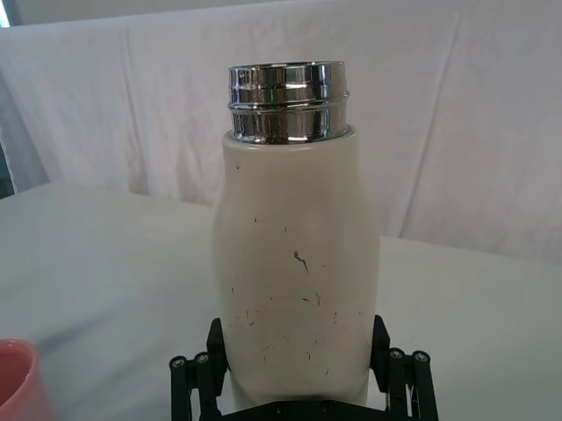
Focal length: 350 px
- Which of the two, the point at (1, 283) or the point at (350, 338), is further from the camera?
- the point at (1, 283)
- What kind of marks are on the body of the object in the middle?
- Small dark scratches and chips
- Which is nearest the camera out of the point at (391, 123) and the point at (410, 314)?
- the point at (410, 314)
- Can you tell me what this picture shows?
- A cream-colored bottle with a shiny metal top sits between the black jaws of a gripper, in front of a white surface.
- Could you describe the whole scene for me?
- A scuffed cream bottle with a shiny silver top stands in the middle of the view, with black gripper jaws on either side of its lower part. Behind it is a plain white surface with a pale cloth hanging at the back. Part of a pink, cup-like object shows at the lower left edge.
- Find which of the point at (13, 379) and the point at (124, 248) lies farther from the camera.
- the point at (124, 248)
